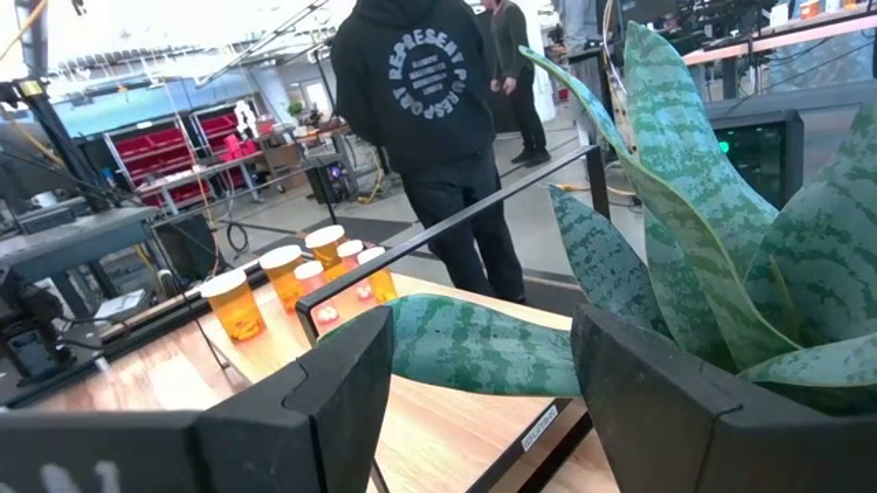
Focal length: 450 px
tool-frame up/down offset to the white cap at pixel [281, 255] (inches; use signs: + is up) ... -5.1
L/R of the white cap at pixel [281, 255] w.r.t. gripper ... left
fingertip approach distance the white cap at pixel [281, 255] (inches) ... 14.8
